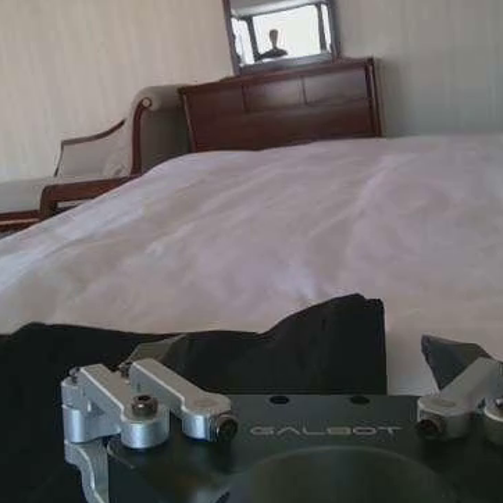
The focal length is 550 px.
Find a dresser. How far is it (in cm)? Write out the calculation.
Position in the image: (311, 102)
Endpoints: (186, 116), (377, 96)
Span in pixels = sqrt((377 - 186)^2 + (116 - 96)^2) = 192 px
True span: about 113.3 cm
Depth = focal length * true span / span in pixels = 550 * 113.3 / 192 = 324.6 cm
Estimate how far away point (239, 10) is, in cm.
347.5
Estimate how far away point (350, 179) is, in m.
0.980
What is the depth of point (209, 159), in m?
1.514
